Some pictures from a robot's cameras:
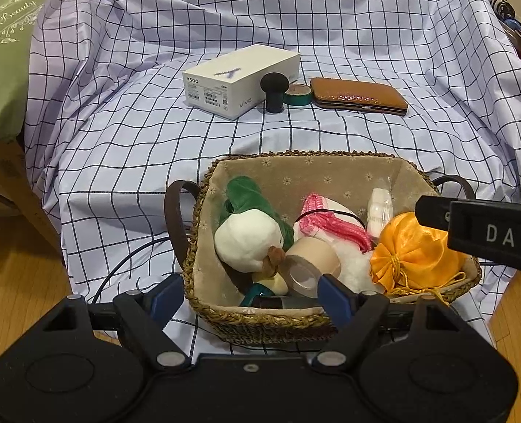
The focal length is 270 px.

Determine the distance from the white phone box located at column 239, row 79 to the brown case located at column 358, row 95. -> about 17.8 cm
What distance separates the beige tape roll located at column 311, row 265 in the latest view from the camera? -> about 20.7 cm
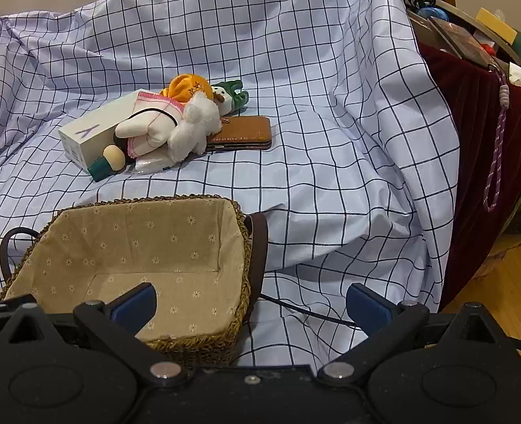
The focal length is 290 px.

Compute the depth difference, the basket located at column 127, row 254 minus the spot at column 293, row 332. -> about 7.0 cm
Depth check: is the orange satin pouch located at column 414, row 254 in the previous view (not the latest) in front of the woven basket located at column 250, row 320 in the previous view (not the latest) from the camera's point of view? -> no
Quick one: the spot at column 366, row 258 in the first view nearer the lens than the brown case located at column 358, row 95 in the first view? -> yes
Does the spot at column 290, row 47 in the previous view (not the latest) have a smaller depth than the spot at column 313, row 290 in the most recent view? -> no
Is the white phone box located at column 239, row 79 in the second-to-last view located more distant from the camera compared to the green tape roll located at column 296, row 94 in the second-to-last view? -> no
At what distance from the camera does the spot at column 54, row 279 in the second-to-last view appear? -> about 79.3 cm
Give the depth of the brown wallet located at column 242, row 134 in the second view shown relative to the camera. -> about 41.9 cm
